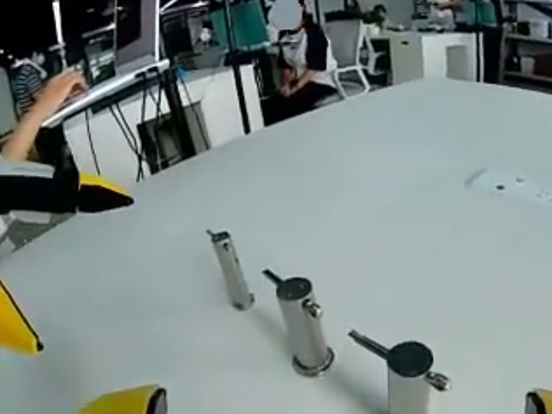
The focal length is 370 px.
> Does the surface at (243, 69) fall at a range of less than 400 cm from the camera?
Yes.
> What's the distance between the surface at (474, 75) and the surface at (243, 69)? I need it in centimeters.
Around 269.7 cm.
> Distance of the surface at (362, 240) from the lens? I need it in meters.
Around 0.326 m.
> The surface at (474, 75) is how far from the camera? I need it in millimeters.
Around 3392 mm.
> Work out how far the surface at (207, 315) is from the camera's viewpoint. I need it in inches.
Around 10.9 in.
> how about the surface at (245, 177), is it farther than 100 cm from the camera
No.
